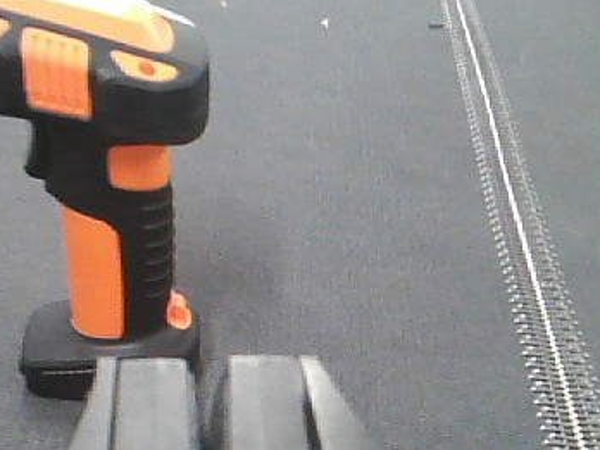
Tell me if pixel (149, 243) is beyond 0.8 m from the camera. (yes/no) No.
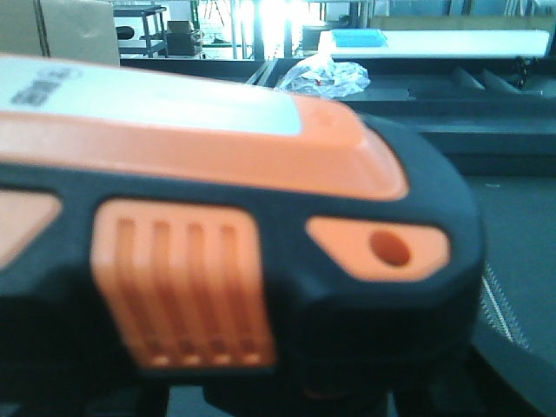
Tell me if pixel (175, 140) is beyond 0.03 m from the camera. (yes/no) Yes.
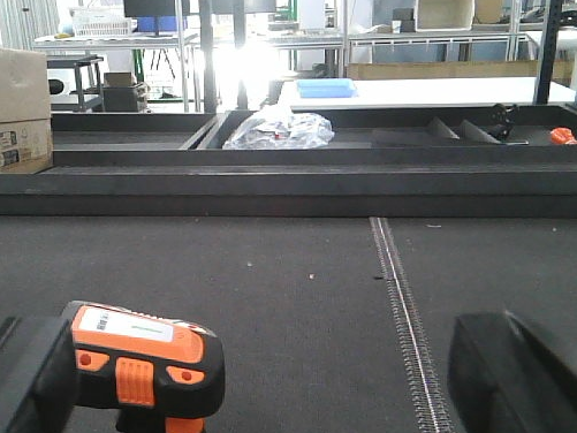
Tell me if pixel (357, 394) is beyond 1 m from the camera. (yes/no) No.
